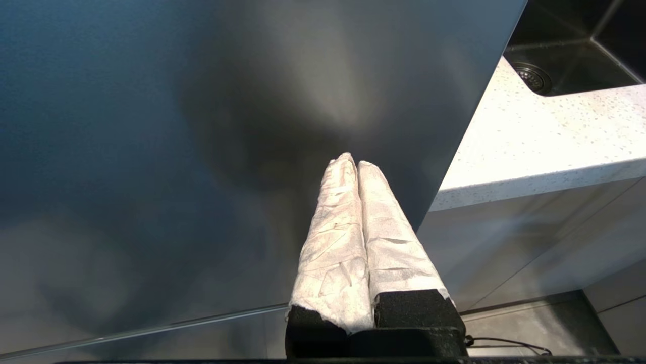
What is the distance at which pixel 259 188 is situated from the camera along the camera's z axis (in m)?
0.166

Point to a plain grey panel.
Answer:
[201,127]
